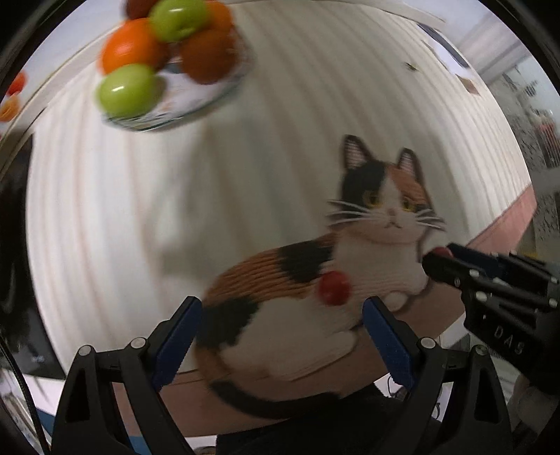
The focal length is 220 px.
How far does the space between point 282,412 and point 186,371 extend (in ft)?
0.332

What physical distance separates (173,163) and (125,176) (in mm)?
54

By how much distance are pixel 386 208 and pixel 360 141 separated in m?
0.071

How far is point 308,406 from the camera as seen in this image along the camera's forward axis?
0.163 metres

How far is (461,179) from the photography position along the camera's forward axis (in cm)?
20.3

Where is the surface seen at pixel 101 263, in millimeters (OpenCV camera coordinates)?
(-175, 25, 152)

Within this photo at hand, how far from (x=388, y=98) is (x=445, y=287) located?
234 mm

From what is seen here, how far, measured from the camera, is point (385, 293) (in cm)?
17.9

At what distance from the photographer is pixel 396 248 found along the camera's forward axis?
0.183m

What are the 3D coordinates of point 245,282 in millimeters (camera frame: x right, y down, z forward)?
(-29, 36, 166)

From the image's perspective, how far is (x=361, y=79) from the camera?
0.196 metres

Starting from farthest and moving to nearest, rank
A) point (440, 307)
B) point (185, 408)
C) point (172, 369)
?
point (440, 307) > point (185, 408) > point (172, 369)

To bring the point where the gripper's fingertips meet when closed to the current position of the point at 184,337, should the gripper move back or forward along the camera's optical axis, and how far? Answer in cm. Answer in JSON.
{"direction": "back", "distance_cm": 4.7}

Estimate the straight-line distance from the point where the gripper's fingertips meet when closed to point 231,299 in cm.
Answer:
5.5

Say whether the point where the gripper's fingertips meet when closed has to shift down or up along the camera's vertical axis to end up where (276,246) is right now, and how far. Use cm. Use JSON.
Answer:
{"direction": "up", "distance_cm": 2.7}

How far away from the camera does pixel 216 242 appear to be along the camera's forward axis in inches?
6.54

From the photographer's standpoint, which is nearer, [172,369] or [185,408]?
[172,369]

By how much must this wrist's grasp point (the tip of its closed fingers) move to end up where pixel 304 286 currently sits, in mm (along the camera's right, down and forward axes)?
(19, 5, 41)

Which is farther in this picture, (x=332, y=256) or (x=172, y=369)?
(x=332, y=256)

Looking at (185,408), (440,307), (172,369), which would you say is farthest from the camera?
(440,307)

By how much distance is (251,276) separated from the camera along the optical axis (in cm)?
16.7

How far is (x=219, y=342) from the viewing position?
0.526 feet

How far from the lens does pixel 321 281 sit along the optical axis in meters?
0.173

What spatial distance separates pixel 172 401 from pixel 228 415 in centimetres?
5.9

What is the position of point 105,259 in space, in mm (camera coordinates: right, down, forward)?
(-169, 21, 153)

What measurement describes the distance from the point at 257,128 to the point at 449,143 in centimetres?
25.6
